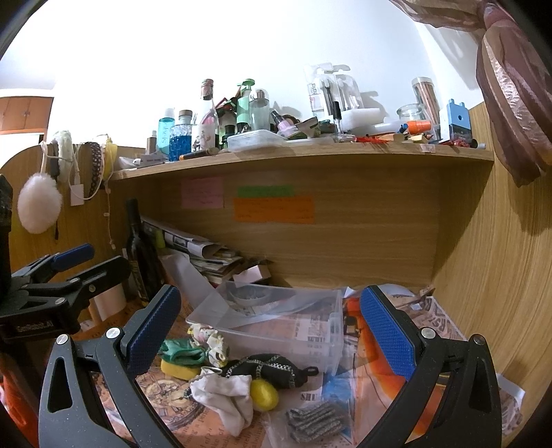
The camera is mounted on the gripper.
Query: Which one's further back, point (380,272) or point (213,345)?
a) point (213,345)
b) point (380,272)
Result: b
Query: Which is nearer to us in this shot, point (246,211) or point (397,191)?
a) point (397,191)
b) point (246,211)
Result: a
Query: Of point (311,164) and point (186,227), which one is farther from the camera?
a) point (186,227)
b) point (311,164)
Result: a
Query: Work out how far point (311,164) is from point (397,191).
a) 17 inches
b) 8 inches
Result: b
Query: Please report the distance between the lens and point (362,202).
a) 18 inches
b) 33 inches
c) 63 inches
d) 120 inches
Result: a
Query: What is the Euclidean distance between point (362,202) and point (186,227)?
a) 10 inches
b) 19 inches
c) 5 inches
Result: b
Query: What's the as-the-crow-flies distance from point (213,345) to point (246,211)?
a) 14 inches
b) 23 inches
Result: a
